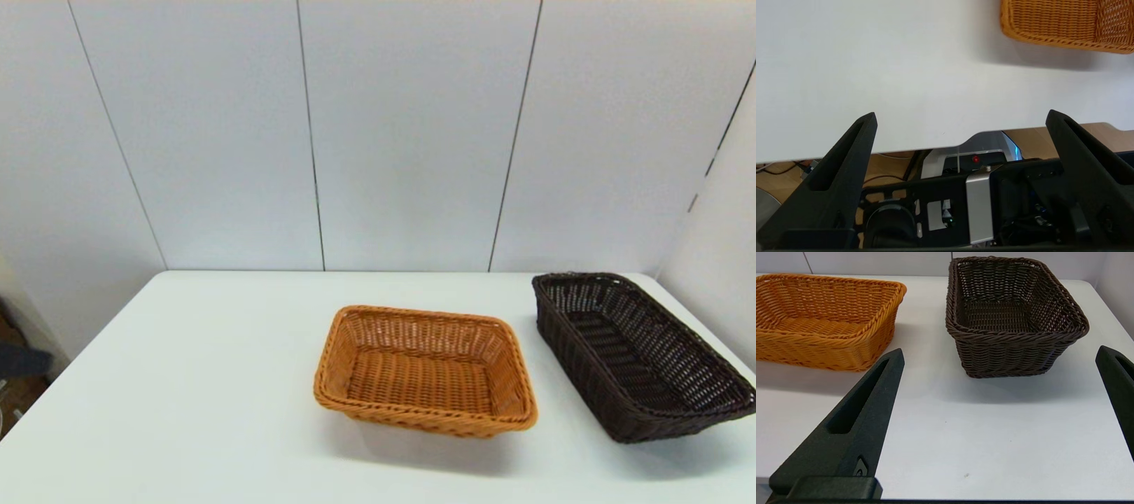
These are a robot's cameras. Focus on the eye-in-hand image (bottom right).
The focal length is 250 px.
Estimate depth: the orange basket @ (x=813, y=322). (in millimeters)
504
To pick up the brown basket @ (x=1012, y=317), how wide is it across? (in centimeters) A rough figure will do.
20
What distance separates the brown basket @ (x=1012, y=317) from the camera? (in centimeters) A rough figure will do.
53
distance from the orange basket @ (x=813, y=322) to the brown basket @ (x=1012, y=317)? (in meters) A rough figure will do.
0.41
